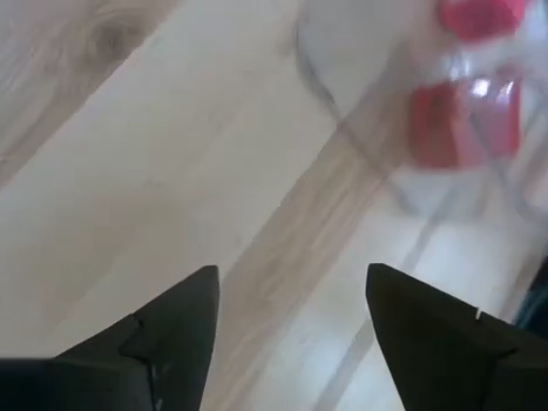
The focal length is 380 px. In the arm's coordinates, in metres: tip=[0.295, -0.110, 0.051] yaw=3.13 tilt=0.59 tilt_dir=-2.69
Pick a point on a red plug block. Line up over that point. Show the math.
Red plug block: at (481, 19)
Where the gripper would land: (207, 245)
Error right in the image ≈ 0.160 m
Error up in the image ≈ 0.120 m
Image right, in the arm's axes = (cos(yaw), sin(yaw)) = (cos(3.13), sin(3.13)) = (-1.000, 0.012)
Image up, in the arm's axes = (-sin(yaw), cos(yaw)) = (-0.012, -1.000)
Move = error right · image right + error up · image up = 0.160 · (-1.000, 0.012) + 0.120 · (-0.012, -1.000) = (-0.161, -0.118) m
Goal = tip + move = (0.295, -0.110) + (-0.161, -0.118) = (0.134, -0.228) m
Length of the move = √((-0.161)² + (-0.118)²) = 0.200 m
Lined up before the move (within 0.02 m)? 0.200 ≥ 0.02, so no
